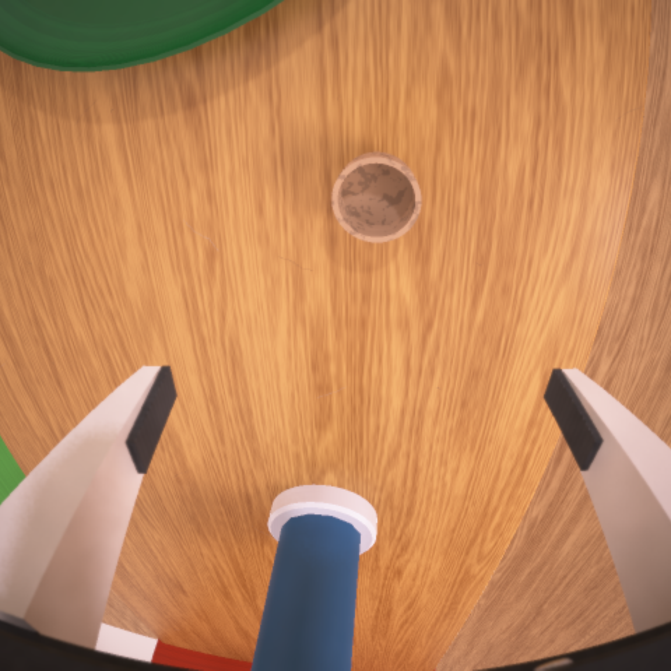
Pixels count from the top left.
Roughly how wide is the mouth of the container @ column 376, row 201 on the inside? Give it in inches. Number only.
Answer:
1.4
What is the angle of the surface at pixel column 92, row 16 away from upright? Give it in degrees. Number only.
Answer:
90
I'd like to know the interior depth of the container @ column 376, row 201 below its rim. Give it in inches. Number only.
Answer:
0.6
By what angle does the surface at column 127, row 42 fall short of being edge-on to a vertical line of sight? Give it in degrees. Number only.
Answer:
54
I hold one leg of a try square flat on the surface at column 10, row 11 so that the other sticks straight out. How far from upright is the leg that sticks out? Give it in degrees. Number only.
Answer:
33
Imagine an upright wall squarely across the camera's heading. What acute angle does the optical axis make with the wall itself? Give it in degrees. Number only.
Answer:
34
